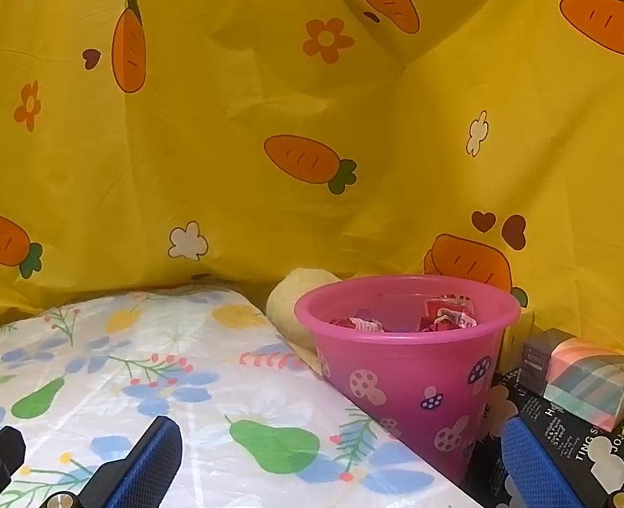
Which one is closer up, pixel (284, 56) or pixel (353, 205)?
Checking pixel (284, 56) against pixel (353, 205), the one with less depth is pixel (284, 56).
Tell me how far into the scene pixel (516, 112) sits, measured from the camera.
By my estimate, pixel (516, 112) is 0.461m from the camera.
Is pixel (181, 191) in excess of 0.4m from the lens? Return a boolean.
true
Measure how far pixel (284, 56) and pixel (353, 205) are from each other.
Straight-line distance, pixel (284, 56) to pixel (353, 205): 0.305m.
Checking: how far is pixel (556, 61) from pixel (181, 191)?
A straight line from pixel (556, 61) to pixel (181, 191) would be 0.556m long.
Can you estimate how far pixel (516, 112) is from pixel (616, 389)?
The Euclidean distance from pixel (616, 389) to pixel (516, 112) measures 0.377m.
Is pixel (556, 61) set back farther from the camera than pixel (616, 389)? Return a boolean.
true
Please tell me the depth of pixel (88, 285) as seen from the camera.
Pixel (88, 285) is at a depth of 0.580m.
